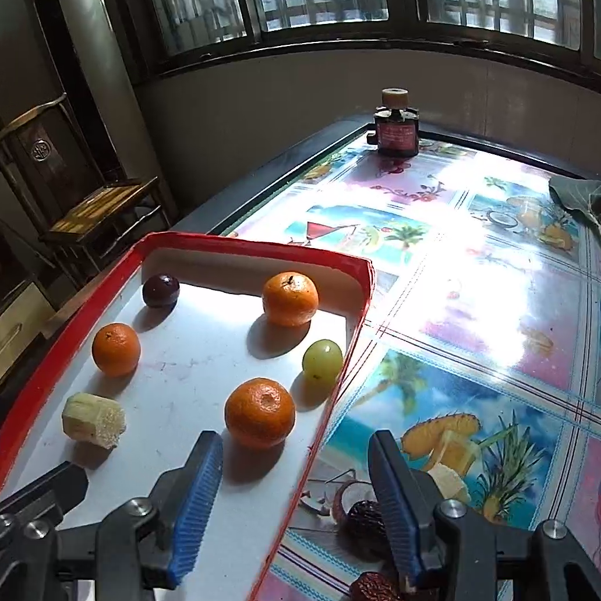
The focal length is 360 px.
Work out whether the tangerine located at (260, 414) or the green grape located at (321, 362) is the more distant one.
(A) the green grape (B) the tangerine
(A) the green grape
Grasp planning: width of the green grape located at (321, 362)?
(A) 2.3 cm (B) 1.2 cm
(A) 2.3 cm
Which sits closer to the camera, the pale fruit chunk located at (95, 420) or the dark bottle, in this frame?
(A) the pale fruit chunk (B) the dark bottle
(A) the pale fruit chunk
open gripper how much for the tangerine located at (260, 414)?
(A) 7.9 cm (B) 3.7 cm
(B) 3.7 cm
